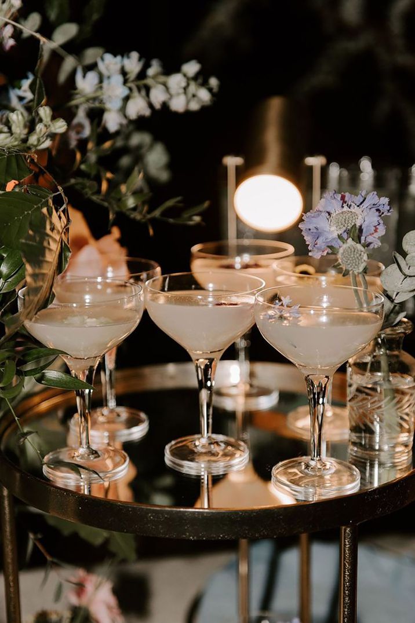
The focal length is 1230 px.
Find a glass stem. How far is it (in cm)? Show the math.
Position in the image: (316, 414)
Edges: (316, 466), (317, 374)
Size in pixels = √((317 - 316)² + (466 - 374)²) = 92 px
Physical size ≈ 6.7 cm
Depth = focal length × physical size / size in pixels = 1230 × 6.7 / 92 = 89.6 cm
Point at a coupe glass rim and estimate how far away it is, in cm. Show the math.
Position in the image: (324, 287)
Edges: (255, 294), (383, 301)
Size in pixels = √((383 - 255)² + (301 - 294)²) = 128 px
Physical size ≈ 9.1 cm
Depth = focal length × physical size / size in pixels = 1230 × 9.1 / 128 = 87.4 cm
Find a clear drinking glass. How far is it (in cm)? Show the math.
Position in the image: (317, 356)
Edges: (315, 498), (319, 281)
Size in pixels = √((319 - 315)² + (498 - 281)²) = 217 px
Physical size ≈ 15.4 cm
Depth = focal length × physical size / size in pixels = 1230 × 15.4 / 217 = 87.3 cm
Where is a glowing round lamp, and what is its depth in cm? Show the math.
Position in the image: (268, 202)
Edges: (235, 197), (302, 208)
Size in pixels = √((302 - 235)² + (208 - 197)²) = 68 px
Physical size ≈ 6.6 cm
Depth = focal length × physical size / size in pixels = 1230 × 6.6 / 68 = 119.4 cm
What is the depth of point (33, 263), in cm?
75.2
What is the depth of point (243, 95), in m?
1.676
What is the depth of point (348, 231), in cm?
85.2
